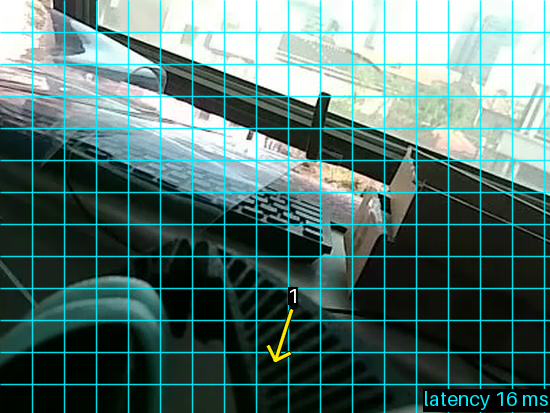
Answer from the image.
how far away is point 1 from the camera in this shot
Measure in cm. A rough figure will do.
About 10cm
